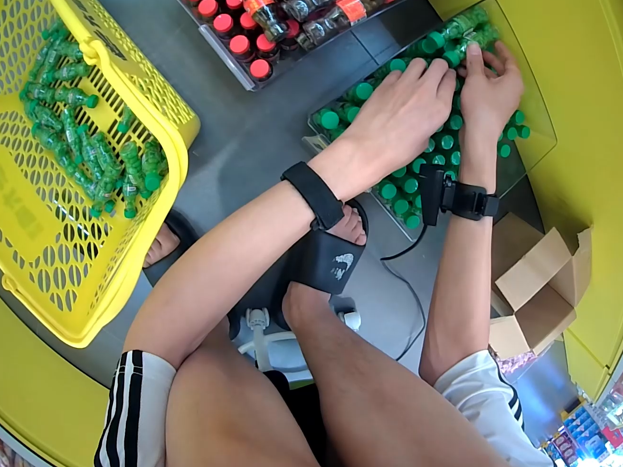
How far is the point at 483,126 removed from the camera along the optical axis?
0.243 metres

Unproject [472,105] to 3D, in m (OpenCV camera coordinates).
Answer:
(0.159, -0.135, 0.246)

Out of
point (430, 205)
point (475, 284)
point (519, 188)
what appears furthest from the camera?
point (519, 188)

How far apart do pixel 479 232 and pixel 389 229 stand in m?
0.257

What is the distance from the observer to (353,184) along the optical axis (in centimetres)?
25.3

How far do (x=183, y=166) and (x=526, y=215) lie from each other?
2.285ft

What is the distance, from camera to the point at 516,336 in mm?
451

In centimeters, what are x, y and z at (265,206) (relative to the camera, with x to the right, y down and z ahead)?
(-3.8, -2.2, 24.0)

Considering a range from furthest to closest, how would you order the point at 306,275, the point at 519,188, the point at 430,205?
the point at 519,188 > the point at 306,275 > the point at 430,205

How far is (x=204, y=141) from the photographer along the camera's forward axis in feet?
1.394

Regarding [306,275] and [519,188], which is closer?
[306,275]

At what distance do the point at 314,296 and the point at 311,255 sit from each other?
0.070 metres

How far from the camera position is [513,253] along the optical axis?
54.0cm

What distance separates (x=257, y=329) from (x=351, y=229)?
0.248 metres

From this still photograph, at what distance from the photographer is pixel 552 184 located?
1.338 ft

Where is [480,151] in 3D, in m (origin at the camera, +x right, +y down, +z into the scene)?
(0.166, -0.085, 0.250)

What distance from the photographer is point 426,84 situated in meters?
0.245

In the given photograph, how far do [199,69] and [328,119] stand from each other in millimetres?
226

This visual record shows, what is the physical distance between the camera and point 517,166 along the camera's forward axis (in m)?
0.372

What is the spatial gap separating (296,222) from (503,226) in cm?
52.3

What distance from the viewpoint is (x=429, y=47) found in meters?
0.281

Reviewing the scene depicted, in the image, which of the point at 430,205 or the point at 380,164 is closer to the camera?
the point at 380,164

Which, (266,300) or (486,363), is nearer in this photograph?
(486,363)
